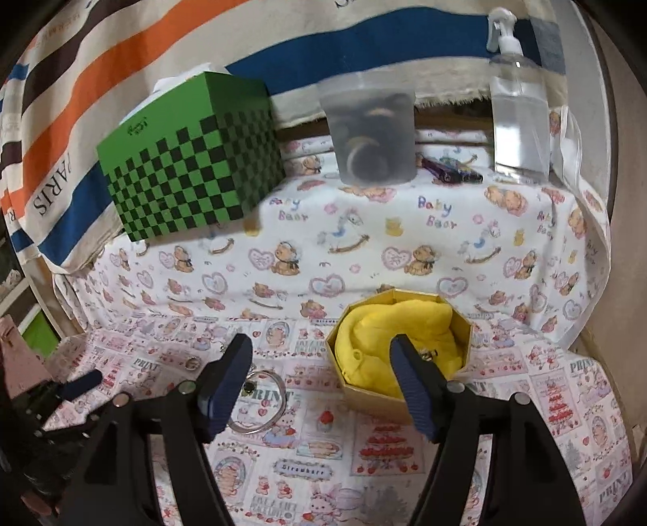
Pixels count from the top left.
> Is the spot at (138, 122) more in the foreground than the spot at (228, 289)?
yes
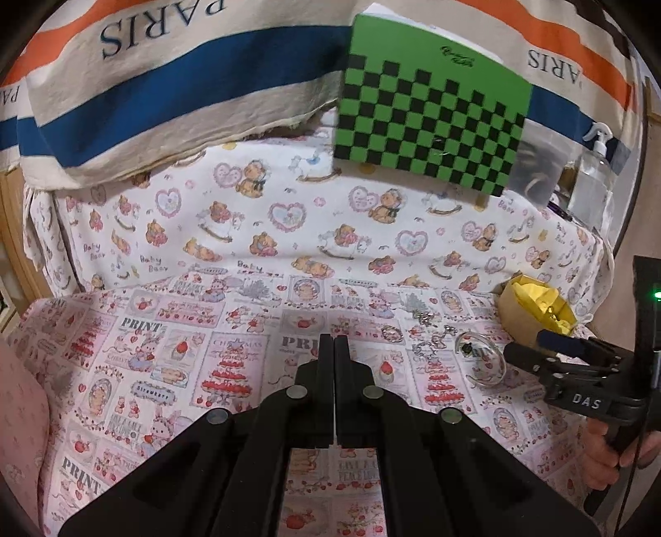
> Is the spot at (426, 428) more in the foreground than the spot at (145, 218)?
yes
